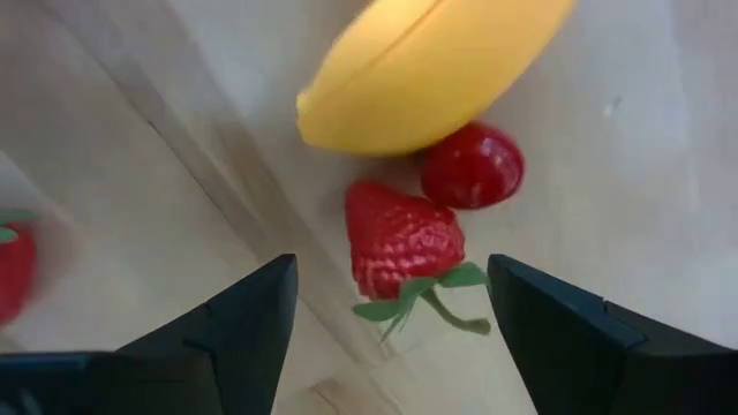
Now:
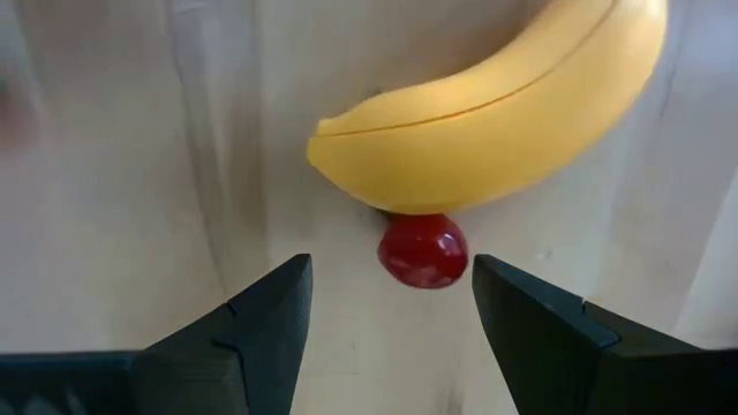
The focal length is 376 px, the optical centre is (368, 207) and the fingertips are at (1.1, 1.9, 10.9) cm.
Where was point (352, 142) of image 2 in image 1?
[335, 103]
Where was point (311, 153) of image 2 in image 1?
[306, 134]
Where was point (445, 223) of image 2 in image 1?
[480, 128]
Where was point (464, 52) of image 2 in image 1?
out of view
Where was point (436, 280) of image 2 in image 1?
[490, 196]
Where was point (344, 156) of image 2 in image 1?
[332, 121]
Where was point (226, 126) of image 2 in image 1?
[213, 143]
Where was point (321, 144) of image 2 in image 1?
[309, 121]
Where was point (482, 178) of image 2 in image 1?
[477, 76]
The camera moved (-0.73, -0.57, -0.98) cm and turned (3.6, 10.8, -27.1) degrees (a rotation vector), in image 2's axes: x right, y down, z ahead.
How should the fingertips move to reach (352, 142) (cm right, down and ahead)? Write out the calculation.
Same point in image 1: (335, 103)
Lens distortion: small
With the camera's turn undone = (335, 103) rotated by (-3.6, -10.8, 27.1) degrees = (312, 105)
Shift in x = 312 - 352 = -40 px
Pixels from centre = 312 - 368 = -56 px
Depth = (focal length * move right - pixels from centre * move ahead) / shift = (376 * (-0.73) - (-56) * (-0.98)) / (-40) = (-274.48 - 54.88) / (-40) = -329.36 / (-40) = 8.2 cm
Right of the camera = (x - centre x) * depth / focal length = (352 - 368) * 8.2 / 376 = -0.3 cm
Down from the camera = (y - centre y) * depth / focal length = (142 - 207) * 8.2 / 376 = -1.4 cm
Offset = (right, down, depth) - fingertips = (-0.3, -1.4, 8.2) - (1.1, 1.9, 10.9) = (-1.4, -3.3, -2.7) cm
Between the fingers? no
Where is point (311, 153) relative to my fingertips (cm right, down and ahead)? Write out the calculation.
Same point in image 1: (306, 134)
Lens distortion: small
With the camera's turn undone = (306, 134) rotated by (-3.6, -10.8, 27.1) degrees = (271, 118)
Shift in x = 271 - 311 = -40 px
Pixels from centre = 271 - 368 = -97 px
Depth = (focal length * move right - pixels from centre * move ahead) / shift = (376 * (-0.73) - (-97) * (-0.98)) / (-40) = (-274.48 - 95.06) / (-40) = -369.54 / (-40) = 9.2 cm
Right of the camera = (x - centre x) * depth / focal length = (311 - 368) * 9.2 / 376 = -1.4 cm
Down from the camera = (y - centre y) * depth / focal length = (153 - 207) * 9.2 / 376 = -1.3 cm
Offset = (right, down, depth) - fingertips = (-1.4, -1.3, 9.2) - (1.1, 1.9, 10.9) = (-2.5, -3.2, -1.7) cm
Between the fingers? no
